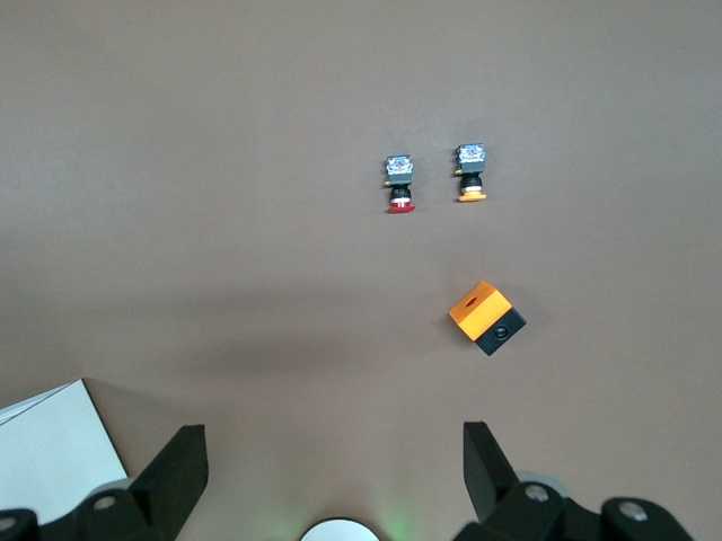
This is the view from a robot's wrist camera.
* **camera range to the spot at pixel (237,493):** 710mm.
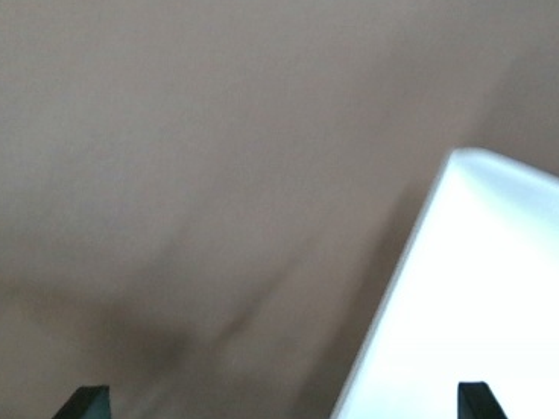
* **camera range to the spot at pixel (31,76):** 350mm.
